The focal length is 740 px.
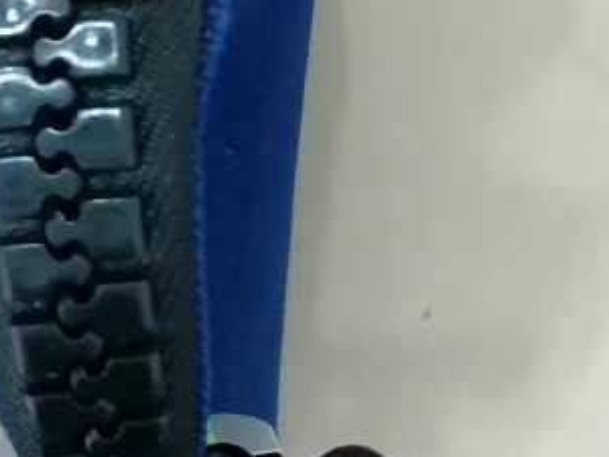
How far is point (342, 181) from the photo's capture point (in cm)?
18.5

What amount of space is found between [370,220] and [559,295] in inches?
2.26

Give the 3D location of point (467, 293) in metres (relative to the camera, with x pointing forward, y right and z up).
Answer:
(0.196, 0.044, -0.017)

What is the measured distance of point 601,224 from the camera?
0.609 ft

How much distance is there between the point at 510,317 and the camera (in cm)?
19.9

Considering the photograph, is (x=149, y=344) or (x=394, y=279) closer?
(x=149, y=344)

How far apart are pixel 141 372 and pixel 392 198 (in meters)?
0.12

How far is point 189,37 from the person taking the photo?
0.06 meters

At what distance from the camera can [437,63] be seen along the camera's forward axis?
0.17 metres

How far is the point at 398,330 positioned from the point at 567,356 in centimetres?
5.1

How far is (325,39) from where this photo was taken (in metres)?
0.17

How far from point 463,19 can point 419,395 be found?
0.11 meters

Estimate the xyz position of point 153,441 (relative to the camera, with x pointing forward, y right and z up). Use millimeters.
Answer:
(72, -15, -22)

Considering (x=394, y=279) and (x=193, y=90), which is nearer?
(x=193, y=90)

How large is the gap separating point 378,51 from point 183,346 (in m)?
0.12

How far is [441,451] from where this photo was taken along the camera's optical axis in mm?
222

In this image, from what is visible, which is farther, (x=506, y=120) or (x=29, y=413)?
(x=506, y=120)

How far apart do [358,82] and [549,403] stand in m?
0.11

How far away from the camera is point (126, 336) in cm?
6.7

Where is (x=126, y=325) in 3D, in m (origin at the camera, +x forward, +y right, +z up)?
(0.066, -0.016, -0.009)

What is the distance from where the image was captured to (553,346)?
0.20 m
